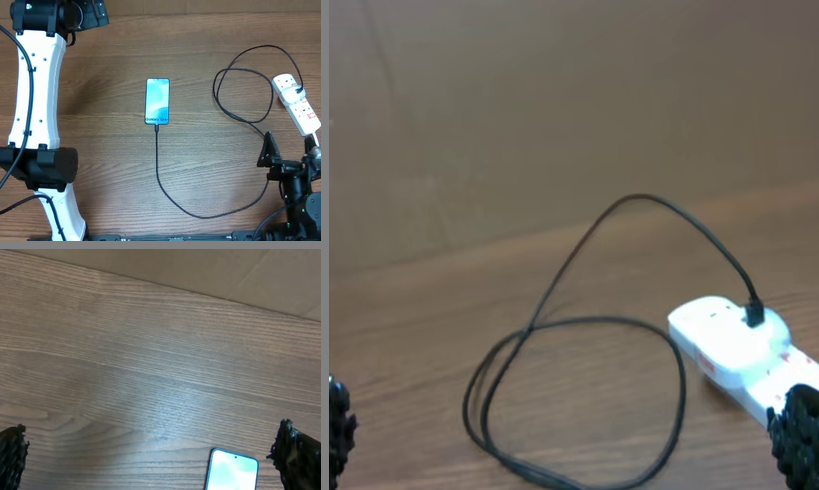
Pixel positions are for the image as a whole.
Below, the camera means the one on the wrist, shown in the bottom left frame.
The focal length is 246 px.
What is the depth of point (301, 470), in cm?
8.3
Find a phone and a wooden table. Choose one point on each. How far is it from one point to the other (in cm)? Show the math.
Phone: at (231, 471), depth ≈ 37.0 cm
Wooden table: at (126, 354), depth ≈ 40.6 cm
Difference in the image plane ≈ 24.0 cm
Depth difference = 40.6 - 37.0 = 3.6 cm
Total distance = sqrt(difference in the image plane^2 + depth difference^2) = sqrt(24.0^2 + 3.6^2) = 24.3 cm
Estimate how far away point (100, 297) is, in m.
0.43
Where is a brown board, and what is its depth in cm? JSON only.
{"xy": [203, 249], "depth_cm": 34.4}
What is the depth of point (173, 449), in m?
0.38
